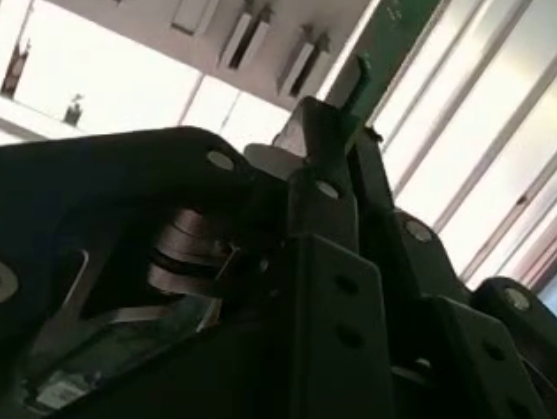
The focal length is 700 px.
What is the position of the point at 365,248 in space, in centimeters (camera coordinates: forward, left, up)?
(13.3, -1.6, -0.7)

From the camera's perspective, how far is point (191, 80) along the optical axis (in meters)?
0.41

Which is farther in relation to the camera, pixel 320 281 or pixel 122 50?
pixel 122 50

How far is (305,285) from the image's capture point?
9.1 cm

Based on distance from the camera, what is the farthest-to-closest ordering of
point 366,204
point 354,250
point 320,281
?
point 366,204
point 354,250
point 320,281

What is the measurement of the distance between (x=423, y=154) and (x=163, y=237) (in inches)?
13.36

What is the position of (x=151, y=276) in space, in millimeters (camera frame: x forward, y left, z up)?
(112, 20, -11)

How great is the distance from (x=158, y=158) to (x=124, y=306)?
0.02 m

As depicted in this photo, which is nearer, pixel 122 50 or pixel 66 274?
pixel 66 274

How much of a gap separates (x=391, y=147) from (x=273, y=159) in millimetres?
304

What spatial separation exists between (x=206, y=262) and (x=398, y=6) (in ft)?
0.27

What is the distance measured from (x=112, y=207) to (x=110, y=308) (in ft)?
0.06

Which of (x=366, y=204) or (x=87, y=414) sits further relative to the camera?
(x=366, y=204)

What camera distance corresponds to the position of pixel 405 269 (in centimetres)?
11.9

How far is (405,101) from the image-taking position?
41.4 cm

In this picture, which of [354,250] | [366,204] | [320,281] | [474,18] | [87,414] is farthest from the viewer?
[474,18]

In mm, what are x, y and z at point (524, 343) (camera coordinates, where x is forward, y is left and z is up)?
(117, -41, -22)

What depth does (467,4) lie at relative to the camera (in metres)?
0.38

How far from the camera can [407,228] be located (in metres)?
0.13

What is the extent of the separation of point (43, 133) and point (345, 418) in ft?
1.27

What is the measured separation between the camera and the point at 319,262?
0.315 feet

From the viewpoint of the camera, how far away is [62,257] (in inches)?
3.69

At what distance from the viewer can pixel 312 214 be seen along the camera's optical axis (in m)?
0.11
